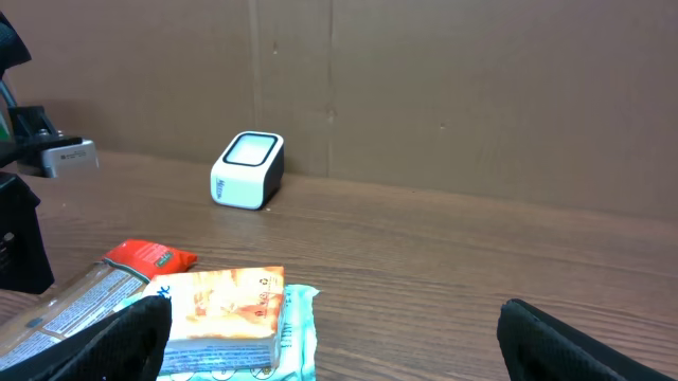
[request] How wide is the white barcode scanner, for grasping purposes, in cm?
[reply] About 11.4 cm.
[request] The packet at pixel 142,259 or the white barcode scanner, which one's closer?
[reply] The packet.
